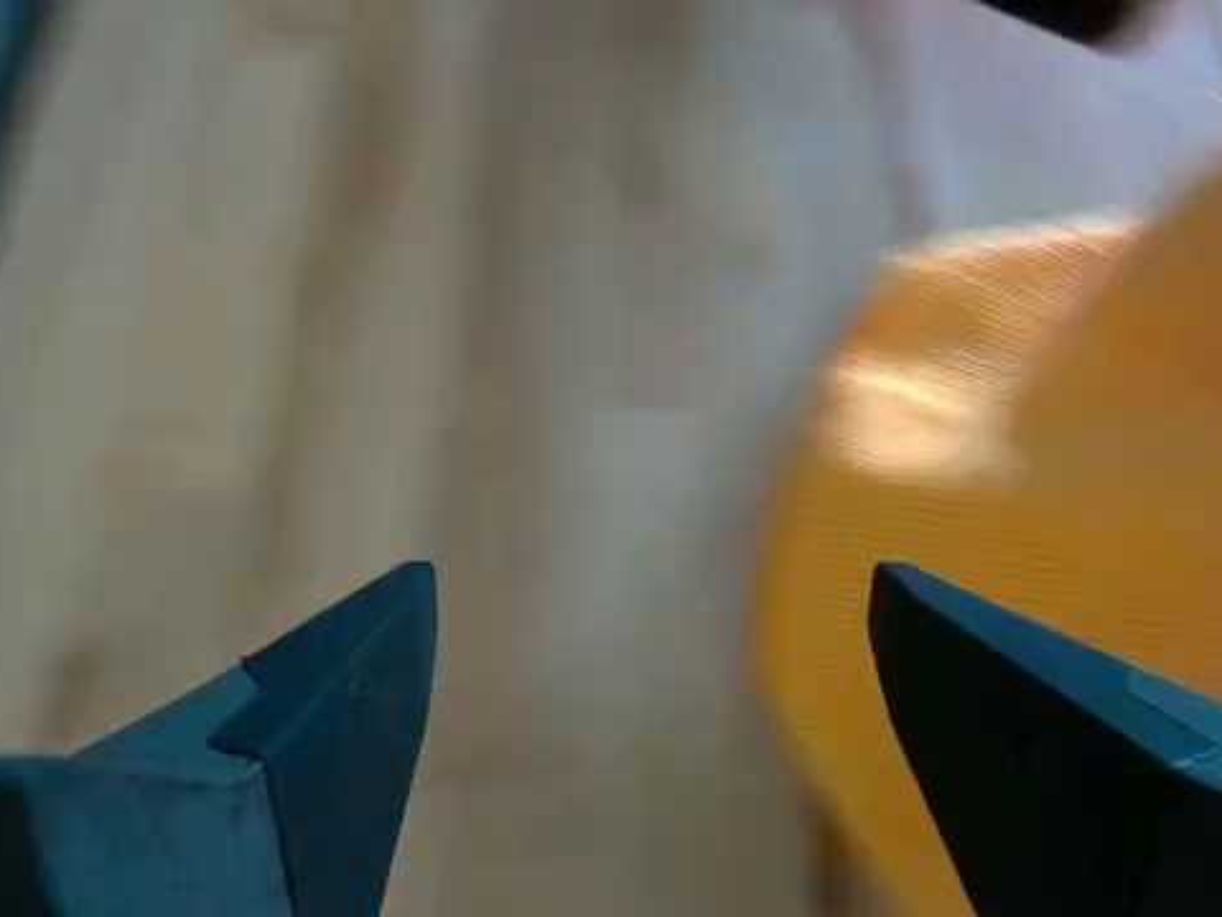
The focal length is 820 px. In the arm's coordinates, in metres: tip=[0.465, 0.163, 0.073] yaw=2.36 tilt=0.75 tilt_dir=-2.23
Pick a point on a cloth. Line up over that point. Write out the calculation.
Cloth: at (1103, 459)
Going straight down, the gripper lands at: (684, 675)
Gap right in the image: about 0.095 m
Gap up in the image: about 0.045 m
Image right, in the arm's axes = (cos(yaw), sin(yaw)) = (cos(2.36), sin(2.36)) = (-0.710, 0.704)
Image up, in the arm's axes = (-sin(yaw), cos(yaw)) = (-0.704, -0.710)
Move = gap right * image right + gap up * image up = 0.095 * (-0.710, 0.704) + 0.045 * (-0.704, -0.710) = (-0.099, 0.035) m
New position = tip + move = (0.465, 0.163) + (-0.099, 0.035) = (0.366, 0.198) m
Length of the move = sqrt((-0.099)^2 + 0.035^2) = 0.105 m
Lined up before the move (within 0.02 m)? 0.105 >= 0.02, so no
